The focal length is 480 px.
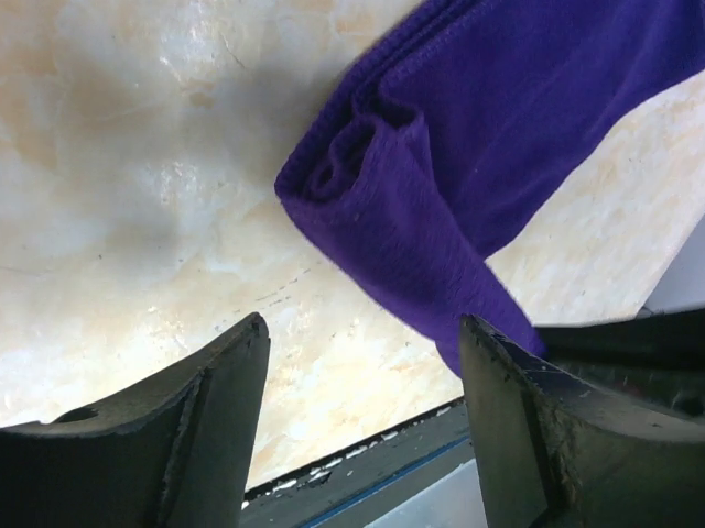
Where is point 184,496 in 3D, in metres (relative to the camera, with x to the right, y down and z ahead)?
(-0.028, 0.039, 0.080)

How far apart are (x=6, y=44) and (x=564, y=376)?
14.0 centimetres

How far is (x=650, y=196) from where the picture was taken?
433mm

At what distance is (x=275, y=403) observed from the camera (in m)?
0.242

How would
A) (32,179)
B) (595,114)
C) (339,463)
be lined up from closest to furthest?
(32,179), (595,114), (339,463)

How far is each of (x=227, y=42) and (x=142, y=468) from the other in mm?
114

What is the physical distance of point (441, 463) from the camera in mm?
454

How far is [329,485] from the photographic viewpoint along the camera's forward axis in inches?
13.12

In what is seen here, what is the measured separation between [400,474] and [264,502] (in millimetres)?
154

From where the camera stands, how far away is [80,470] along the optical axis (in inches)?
2.01

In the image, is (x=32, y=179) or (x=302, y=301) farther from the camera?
(x=302, y=301)

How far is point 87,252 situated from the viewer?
5.58 inches

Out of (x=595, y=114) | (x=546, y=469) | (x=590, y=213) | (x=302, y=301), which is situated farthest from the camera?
(x=590, y=213)

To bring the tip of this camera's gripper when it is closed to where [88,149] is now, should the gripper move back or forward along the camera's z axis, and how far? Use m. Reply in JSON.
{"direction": "back", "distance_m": 0.022}

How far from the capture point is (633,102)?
0.940 feet

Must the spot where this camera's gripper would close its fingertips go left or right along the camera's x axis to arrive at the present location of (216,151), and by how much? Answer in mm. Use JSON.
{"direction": "left", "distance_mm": 46}

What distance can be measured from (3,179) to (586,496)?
0.142 m

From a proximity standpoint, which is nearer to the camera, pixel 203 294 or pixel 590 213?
pixel 203 294

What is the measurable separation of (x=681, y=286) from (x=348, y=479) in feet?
2.107

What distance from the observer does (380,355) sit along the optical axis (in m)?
0.282

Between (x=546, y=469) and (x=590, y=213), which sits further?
(x=590, y=213)

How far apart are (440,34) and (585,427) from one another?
0.146 m

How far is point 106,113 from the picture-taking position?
0.125m

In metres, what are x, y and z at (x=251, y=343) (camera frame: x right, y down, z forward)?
(-0.026, 0.021, 0.126)

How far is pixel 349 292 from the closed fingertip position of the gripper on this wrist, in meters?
0.082

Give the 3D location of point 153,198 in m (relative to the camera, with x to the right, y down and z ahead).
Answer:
(-0.060, -0.020, 0.145)

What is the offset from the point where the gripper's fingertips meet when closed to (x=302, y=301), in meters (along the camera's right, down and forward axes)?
(-0.025, -0.002, 0.064)
